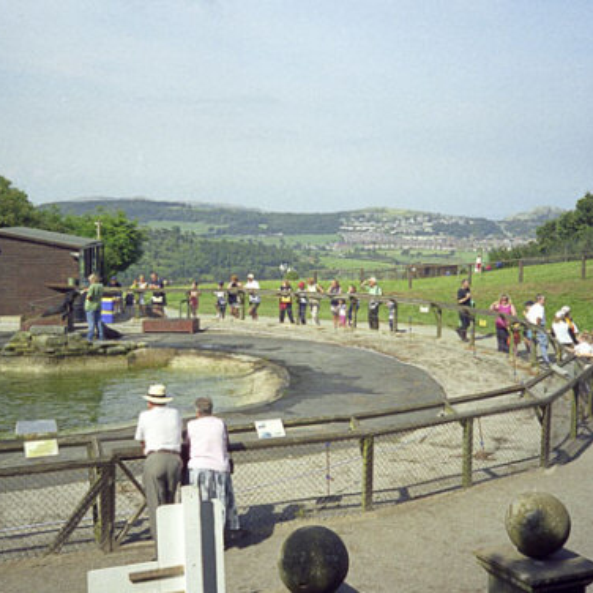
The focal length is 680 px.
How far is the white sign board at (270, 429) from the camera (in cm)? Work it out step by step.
Endpoints: (255, 430), (284, 427)
True span ≈ 35.5 cm
Apparent span = √((284 − 255)² + (430 − 427)²) = 29 px
Distance = focal length × true span ÷ apparent span = 680 × 35.5 ÷ 29 = 832.4 cm
